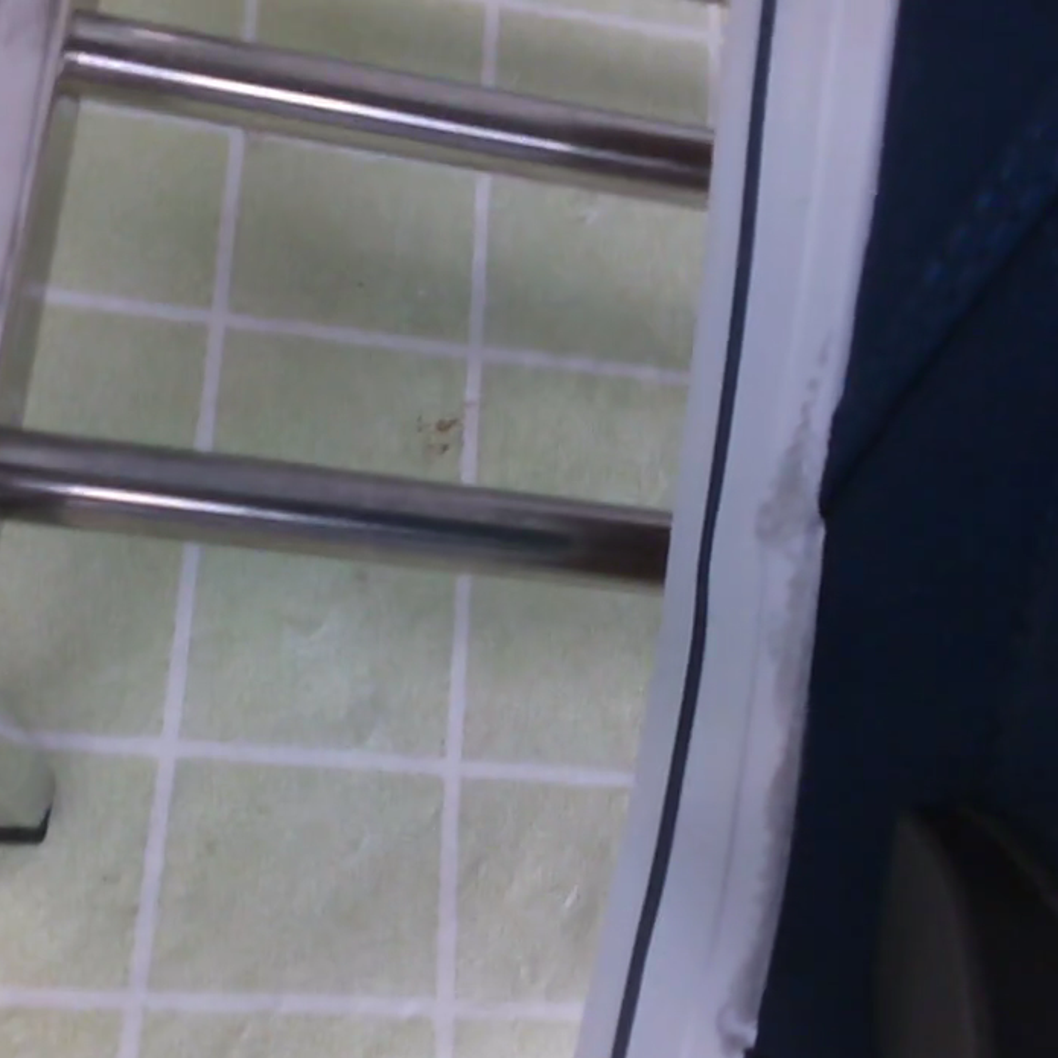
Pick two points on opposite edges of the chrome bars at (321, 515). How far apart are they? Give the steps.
Real span ≈ 1.1 cm
Edges: (317, 553), (328, 468)
Span in the image = sqrt((328 - 317)^2 + (553 - 468)^2) = 86 px
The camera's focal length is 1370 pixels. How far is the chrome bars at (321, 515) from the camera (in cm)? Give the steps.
Distance from the camera = focal length * real span / span in the image = 1370 * 1.1 / 86 = 17.5 cm
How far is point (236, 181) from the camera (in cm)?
26.2
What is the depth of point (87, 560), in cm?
23.5
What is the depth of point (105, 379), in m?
0.25
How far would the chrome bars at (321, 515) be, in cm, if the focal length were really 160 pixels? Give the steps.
Distance from the camera = focal length * real span / span in the image = 160 * 1.1 / 86 = 2.0 cm
